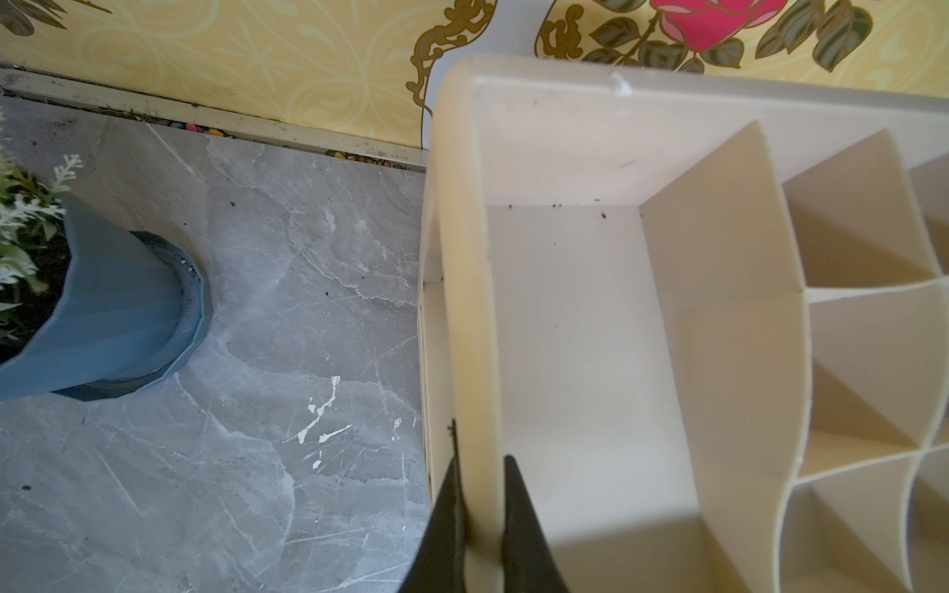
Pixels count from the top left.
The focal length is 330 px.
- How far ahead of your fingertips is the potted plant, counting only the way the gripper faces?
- 11.8 centimetres.
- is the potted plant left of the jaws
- Yes.
